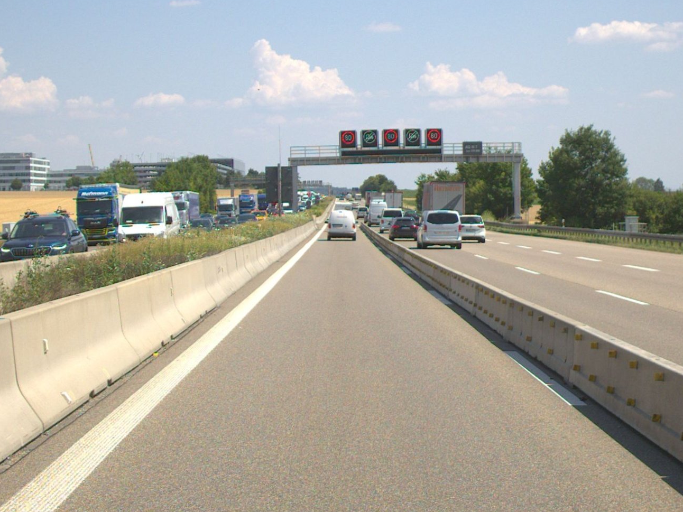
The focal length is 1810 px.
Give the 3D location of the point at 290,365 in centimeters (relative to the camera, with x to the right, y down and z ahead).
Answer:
(-52, 112, 1852)

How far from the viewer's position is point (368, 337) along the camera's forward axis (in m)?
22.8

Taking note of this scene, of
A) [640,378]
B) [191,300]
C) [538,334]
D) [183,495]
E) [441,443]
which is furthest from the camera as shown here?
[191,300]

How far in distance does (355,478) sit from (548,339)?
9.87 metres

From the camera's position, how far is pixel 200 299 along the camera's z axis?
25756mm

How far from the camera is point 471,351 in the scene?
20293mm

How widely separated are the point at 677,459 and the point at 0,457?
422 centimetres

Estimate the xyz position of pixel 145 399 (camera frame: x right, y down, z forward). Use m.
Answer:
(-1.62, 1.18, 15.02)

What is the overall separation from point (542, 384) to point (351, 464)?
569 centimetres

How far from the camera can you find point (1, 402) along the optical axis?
450 inches

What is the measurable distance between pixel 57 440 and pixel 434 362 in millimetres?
7393

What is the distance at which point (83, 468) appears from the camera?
1087cm

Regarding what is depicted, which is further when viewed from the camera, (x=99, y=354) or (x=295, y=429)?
(x=99, y=354)

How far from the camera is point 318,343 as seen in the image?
21.7 m

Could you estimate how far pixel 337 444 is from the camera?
12128 mm

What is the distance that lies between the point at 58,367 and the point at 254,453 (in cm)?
258

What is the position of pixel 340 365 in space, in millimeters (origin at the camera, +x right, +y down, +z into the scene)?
(-15, 1114, 18536)

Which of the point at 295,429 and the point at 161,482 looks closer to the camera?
the point at 161,482

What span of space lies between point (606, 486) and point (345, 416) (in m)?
3.84

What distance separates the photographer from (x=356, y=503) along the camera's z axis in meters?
9.65

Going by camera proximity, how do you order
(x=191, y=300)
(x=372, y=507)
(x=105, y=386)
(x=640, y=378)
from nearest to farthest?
(x=372, y=507) → (x=640, y=378) → (x=105, y=386) → (x=191, y=300)

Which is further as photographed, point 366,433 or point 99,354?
point 99,354

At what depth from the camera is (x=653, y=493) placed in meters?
10.0
